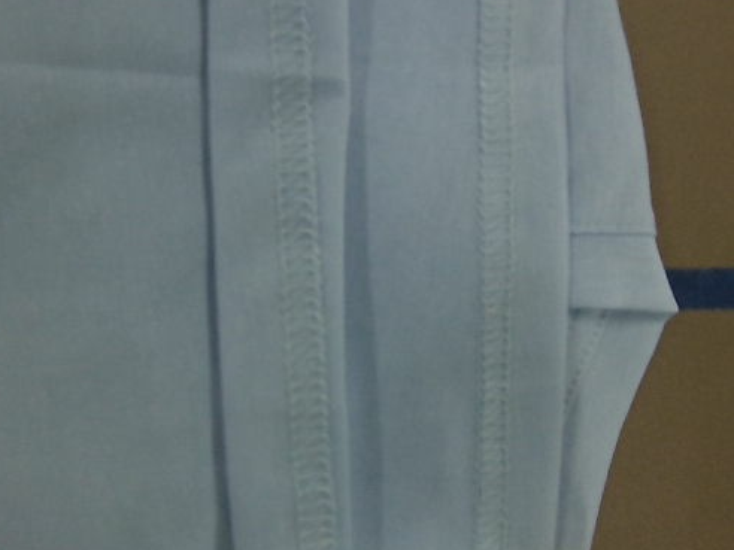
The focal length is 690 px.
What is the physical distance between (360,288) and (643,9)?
0.295ft

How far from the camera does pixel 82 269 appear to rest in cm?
13.4

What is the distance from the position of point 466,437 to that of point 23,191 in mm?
103

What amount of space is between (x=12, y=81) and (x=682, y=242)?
0.480ft

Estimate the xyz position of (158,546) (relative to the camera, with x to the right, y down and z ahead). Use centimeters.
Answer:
(-4.2, 5.4, 14.1)

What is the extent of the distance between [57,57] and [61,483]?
0.082m

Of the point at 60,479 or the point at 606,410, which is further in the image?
the point at 606,410

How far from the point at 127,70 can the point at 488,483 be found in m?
0.115

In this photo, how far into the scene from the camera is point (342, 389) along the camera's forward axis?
145 millimetres

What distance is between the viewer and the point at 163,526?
0.141 m

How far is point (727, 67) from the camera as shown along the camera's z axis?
0.159 metres

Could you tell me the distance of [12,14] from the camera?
12.7 centimetres

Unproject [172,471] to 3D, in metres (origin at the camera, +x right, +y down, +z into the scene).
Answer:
(-0.039, 0.040, 0.141)

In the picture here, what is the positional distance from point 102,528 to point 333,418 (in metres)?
0.050

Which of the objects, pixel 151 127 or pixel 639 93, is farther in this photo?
pixel 639 93

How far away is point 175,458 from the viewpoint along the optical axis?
0.461ft

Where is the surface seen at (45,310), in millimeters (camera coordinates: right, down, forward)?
(-62, 7, 133)

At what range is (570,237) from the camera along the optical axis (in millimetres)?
151

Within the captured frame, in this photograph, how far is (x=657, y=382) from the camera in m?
0.162

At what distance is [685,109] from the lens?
6.19 inches
